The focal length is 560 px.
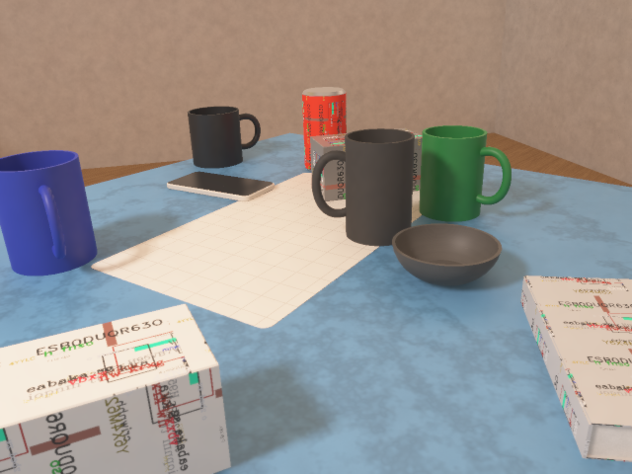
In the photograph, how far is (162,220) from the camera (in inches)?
27.07

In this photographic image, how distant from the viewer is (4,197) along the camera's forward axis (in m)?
0.52

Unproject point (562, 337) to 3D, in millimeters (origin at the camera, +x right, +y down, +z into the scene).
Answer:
(169, 69, 381)

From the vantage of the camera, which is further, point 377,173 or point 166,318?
point 377,173

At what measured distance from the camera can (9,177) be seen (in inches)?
20.22

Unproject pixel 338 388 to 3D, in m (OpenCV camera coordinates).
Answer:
(0.015, 0.103, 0.376)

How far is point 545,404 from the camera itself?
0.35 metres

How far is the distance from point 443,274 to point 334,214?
172mm

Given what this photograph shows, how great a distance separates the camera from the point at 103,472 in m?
0.28

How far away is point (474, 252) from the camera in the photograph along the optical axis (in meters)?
0.54

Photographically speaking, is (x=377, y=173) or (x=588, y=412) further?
(x=377, y=173)

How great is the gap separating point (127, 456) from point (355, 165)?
1.211 ft

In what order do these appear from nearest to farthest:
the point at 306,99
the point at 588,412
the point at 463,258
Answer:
the point at 588,412 → the point at 463,258 → the point at 306,99

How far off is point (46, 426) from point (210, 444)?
8.5cm

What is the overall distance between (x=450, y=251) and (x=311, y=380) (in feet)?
0.76

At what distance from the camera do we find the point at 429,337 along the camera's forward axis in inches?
16.95

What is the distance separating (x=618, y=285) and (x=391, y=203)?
22.2 cm

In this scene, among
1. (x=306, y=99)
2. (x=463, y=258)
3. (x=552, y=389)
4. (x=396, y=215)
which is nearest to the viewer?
(x=552, y=389)

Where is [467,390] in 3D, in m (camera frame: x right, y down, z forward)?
(0.101, 0.102, 0.370)

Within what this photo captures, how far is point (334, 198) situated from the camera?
73.4 centimetres

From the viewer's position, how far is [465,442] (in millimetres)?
327

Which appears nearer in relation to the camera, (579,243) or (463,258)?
(463,258)

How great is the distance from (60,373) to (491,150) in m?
0.50
